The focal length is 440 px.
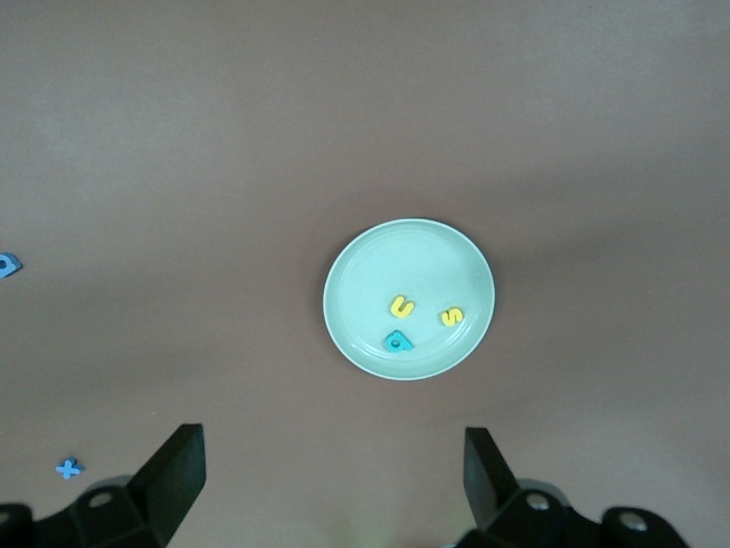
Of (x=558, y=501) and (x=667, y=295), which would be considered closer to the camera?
(x=558, y=501)

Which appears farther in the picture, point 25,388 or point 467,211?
point 25,388

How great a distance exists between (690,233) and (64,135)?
711mm

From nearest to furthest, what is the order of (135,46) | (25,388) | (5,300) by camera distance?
(135,46), (5,300), (25,388)

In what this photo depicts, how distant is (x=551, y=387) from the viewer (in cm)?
57.1

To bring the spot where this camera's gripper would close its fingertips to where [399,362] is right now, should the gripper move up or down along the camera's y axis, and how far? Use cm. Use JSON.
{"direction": "down", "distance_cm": 4.7}

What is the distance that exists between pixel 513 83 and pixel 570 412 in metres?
0.419

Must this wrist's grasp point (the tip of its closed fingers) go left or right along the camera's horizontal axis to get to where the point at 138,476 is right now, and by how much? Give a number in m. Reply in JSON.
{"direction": "left", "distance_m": 0.050}

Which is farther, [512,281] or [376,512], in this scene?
[376,512]

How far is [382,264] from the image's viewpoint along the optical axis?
51.5cm

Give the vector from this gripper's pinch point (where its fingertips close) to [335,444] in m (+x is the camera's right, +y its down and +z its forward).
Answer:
(-0.032, 0.166, 0.424)

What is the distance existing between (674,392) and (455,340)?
311 millimetres

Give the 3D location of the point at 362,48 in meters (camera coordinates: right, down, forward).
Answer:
(-0.006, -0.233, 0.450)

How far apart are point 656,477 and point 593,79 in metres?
0.543

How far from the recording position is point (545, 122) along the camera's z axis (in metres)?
0.476

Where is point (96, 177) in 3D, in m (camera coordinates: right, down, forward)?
(-0.296, -0.107, 0.478)

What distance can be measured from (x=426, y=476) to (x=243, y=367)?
292mm

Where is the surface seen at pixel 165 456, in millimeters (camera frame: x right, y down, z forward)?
(-58, 52, 126)

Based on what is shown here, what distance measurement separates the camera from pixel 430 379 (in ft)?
1.850

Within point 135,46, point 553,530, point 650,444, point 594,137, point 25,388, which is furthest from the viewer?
point 650,444

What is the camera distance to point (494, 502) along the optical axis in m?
0.114

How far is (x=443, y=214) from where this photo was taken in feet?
1.650

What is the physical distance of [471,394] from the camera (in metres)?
0.571

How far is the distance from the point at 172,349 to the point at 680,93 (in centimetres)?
64.9

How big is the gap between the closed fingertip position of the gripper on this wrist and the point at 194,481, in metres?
0.051

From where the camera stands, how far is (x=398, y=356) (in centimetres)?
54.7

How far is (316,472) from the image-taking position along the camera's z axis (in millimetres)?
599
